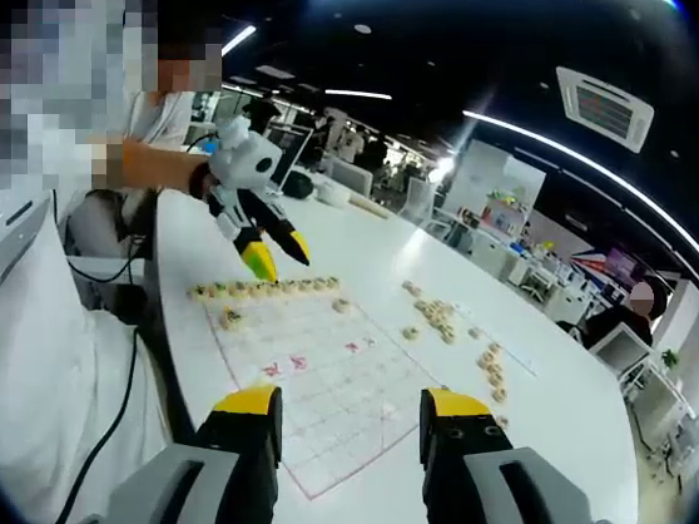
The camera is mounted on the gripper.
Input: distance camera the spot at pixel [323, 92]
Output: About 472.5 centimeters from the camera.
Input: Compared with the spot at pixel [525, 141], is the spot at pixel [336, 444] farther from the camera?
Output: no
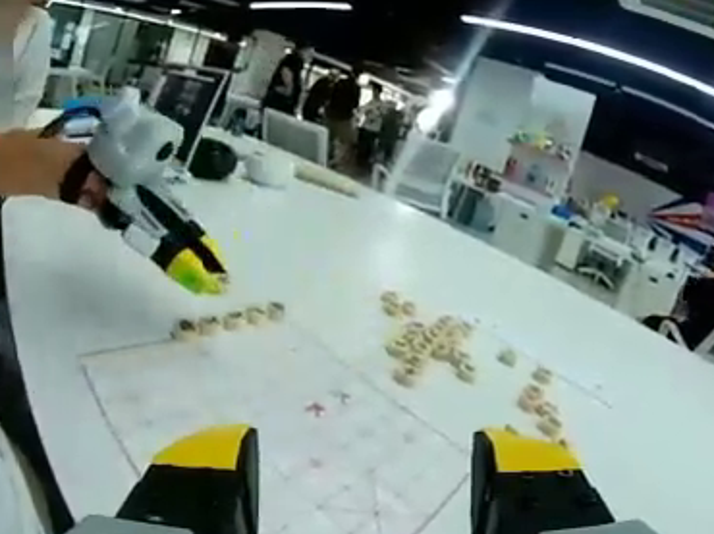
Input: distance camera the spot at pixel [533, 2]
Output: About 284.5 centimeters from the camera.
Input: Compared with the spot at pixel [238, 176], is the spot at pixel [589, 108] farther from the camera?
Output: yes
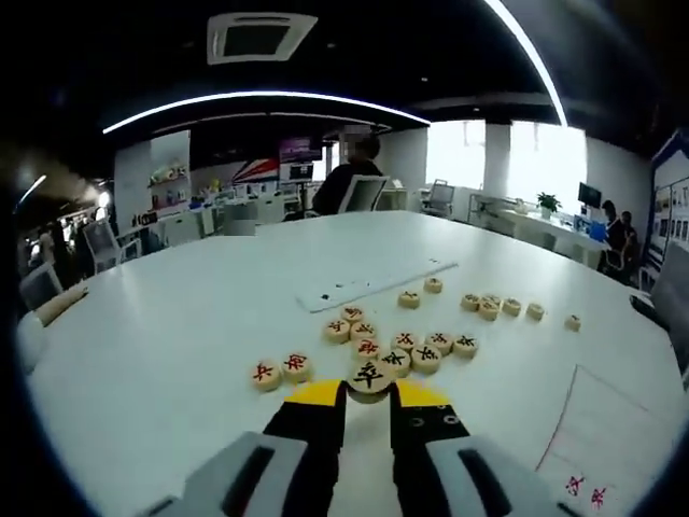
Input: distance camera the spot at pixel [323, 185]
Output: About 152.5 centimeters from the camera.
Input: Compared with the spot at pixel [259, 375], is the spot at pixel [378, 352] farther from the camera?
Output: yes
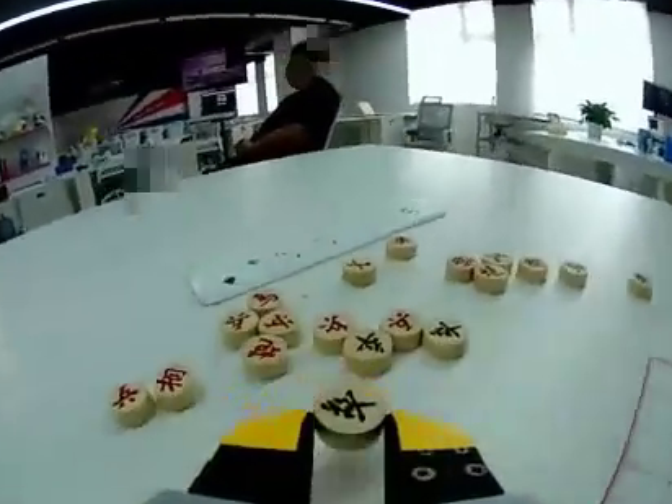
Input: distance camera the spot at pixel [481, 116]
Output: About 417.5 centimeters from the camera.
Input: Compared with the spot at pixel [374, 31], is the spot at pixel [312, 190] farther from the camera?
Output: no
